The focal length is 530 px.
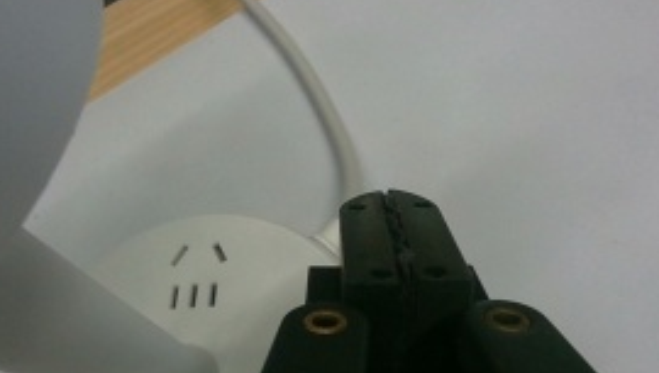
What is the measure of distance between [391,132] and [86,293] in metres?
0.15

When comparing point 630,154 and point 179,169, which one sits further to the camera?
point 179,169

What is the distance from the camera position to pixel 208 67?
10.40 inches

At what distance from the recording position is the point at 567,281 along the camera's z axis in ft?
0.57

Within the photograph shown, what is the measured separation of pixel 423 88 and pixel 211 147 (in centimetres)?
9.6

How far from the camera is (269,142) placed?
0.23 metres

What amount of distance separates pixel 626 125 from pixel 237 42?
7.05 inches

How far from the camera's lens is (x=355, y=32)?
0.26 meters

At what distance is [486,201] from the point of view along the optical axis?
19.6 cm

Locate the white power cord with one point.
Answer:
(306,84)

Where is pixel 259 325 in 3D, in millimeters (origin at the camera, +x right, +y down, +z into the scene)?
(-21, 41, 155)

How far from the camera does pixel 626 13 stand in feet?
0.76

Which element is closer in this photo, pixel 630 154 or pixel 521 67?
pixel 630 154

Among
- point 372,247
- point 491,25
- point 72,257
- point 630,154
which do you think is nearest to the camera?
point 372,247

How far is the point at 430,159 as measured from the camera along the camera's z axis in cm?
21.1

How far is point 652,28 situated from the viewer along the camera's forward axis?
223mm

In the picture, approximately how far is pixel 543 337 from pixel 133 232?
188 millimetres

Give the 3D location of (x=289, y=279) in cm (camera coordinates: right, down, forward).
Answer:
(-1.2, 2.9, 16.1)
